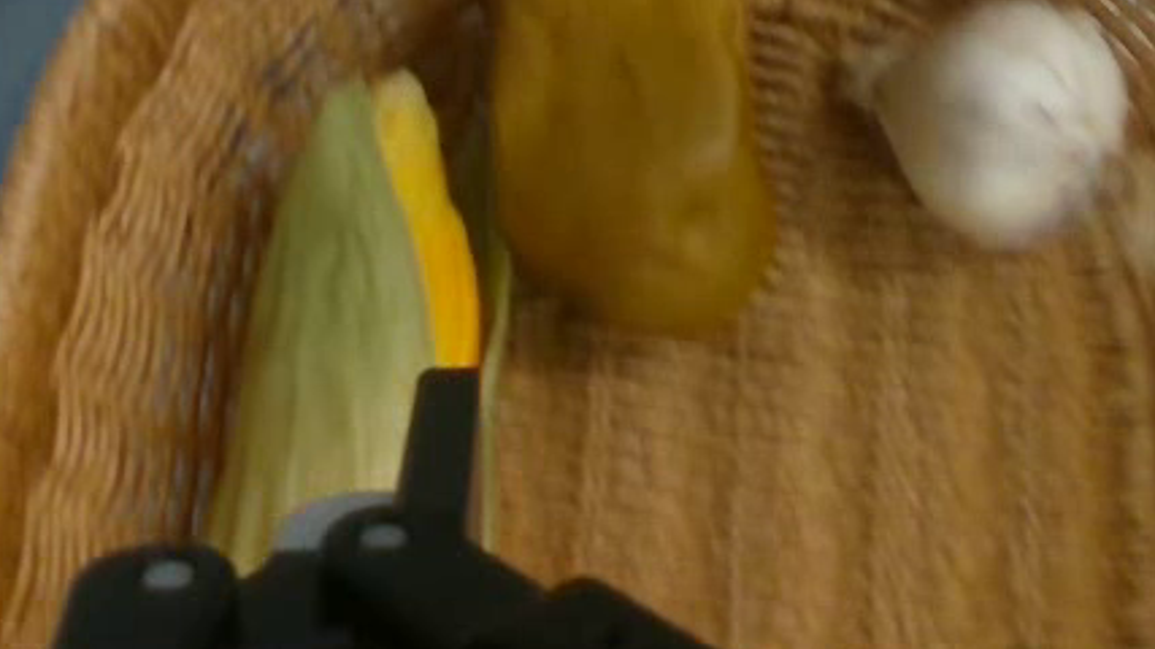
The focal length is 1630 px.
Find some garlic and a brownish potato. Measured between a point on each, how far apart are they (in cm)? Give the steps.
Garlic: pixel (1004, 123), depth ≈ 31.5 cm
Brownish potato: pixel (626, 112), depth ≈ 30.4 cm
Gap across the image ≈ 7.3 cm
Depth gap = 31.5 - 30.4 = 1.1 cm
Straight-line distance = sqrt(gap across the image^2 + depth gap^2) = sqrt(7.3^2 + 1.1^2) = 7.4 cm
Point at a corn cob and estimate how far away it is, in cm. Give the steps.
Position in the image: (352, 317)
Edge pixels: (251, 305), (479, 352)
Apparent size = sqrt((479 - 251)^2 + (352 - 305)^2) = 233 px
True size ≈ 4.2 cm
Distance = focal length * true size / apparent size = 1630 * 4.2 / 233 = 29.4 cm
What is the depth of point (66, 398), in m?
0.29
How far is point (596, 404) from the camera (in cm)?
33.3
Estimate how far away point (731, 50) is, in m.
0.31
